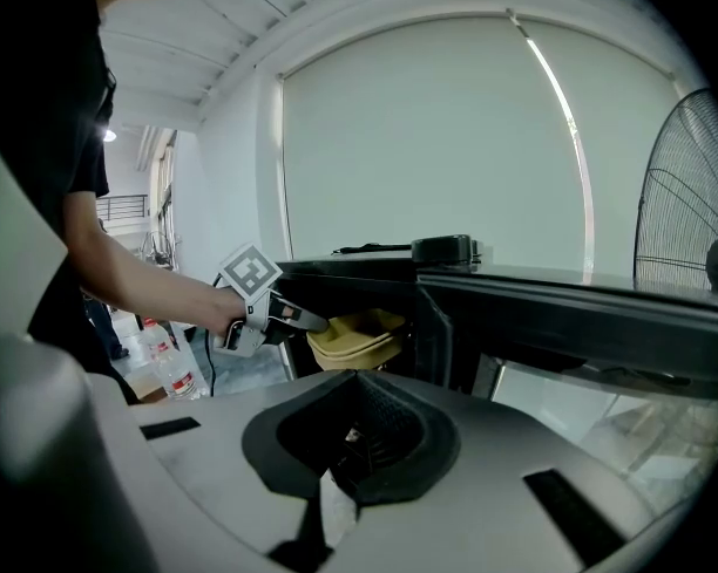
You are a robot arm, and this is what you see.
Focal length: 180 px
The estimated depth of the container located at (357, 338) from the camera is 33 centimeters.
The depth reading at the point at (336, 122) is 87 centimeters.
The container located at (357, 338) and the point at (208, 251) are 187 centimeters apart.
